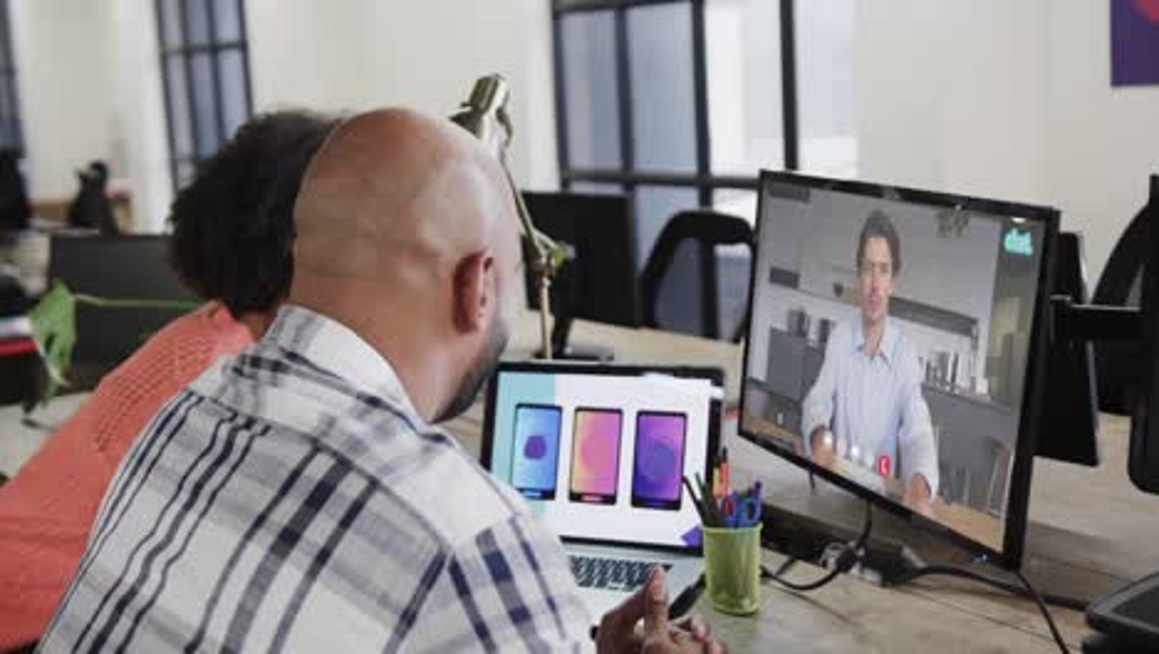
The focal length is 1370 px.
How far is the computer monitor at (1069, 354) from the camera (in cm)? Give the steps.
Edge pixels: (1069, 231), (1067, 462)
True size ~ 28.8 cm
Size in pixels = sqrt((1069 - 1067)**2 + (462 - 231)**2) = 231 px
Distance from the camera = focal length * true size / size in pixels = 1370 * 28.8 / 231 = 170.8 cm
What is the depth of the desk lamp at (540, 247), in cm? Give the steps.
Edge pixels: (459, 106), (553, 353)
True size ~ 37.1 cm
Size in pixels = sqrt((553 - 459)**2 + (353 - 106)**2) = 264 px
Distance from the camera = focal length * true size / size in pixels = 1370 * 37.1 / 264 = 192.5 cm
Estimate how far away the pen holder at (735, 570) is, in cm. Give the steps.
Edge pixels: (733, 527), (733, 615)
True size ~ 9.6 cm
Size in pixels = 615 - 527 = 88 px
Distance from the camera = focal length * true size / size in pixels = 1370 * 9.6 / 88 = 149.5 cm
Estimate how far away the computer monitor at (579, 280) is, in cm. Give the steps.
Edge pixels: (532, 191), (563, 356)
True size ~ 36.0 cm
Size in pixels = sqrt((563 - 532)**2 + (356 - 191)**2) = 168 px
Distance from the camera = focal length * true size / size in pixels = 1370 * 36.0 / 168 = 293.6 cm
